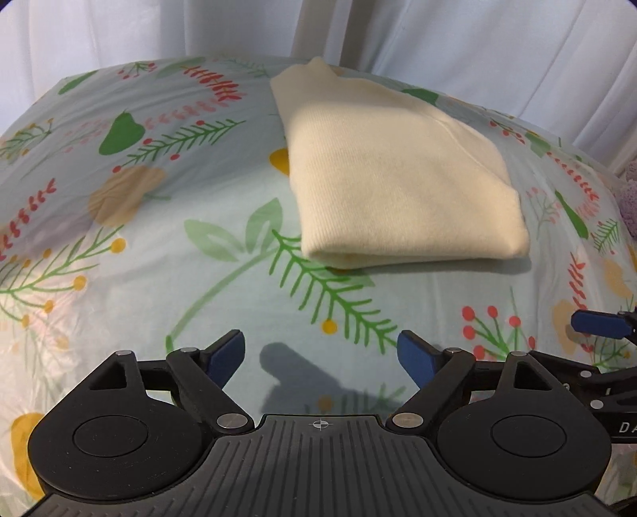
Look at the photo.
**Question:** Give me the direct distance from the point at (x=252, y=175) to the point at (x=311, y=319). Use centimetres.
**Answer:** 13.5 cm.

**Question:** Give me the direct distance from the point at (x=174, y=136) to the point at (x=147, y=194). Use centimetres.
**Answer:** 8.5 cm.

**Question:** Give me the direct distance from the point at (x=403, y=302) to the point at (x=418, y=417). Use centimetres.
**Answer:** 14.3 cm.

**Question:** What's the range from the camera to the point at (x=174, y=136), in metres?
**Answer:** 0.262 m.

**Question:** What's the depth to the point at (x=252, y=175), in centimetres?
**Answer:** 24.4 cm.

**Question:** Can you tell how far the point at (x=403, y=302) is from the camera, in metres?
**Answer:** 0.201 m.

